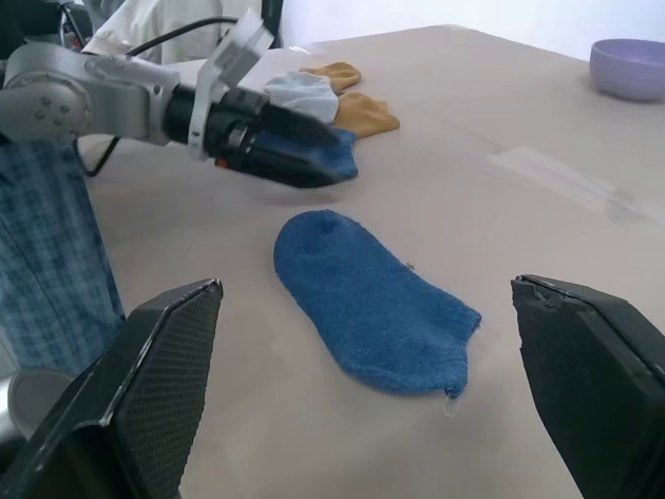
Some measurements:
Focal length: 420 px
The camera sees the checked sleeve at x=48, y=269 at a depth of 664 mm.
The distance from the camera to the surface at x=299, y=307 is 250 mm.
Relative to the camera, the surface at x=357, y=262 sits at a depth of 267 mm.
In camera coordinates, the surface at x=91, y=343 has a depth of 789 mm.
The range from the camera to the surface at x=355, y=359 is 217 mm.
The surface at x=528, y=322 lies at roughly 92 mm from the camera.
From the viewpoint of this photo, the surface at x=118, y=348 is 65 mm away.
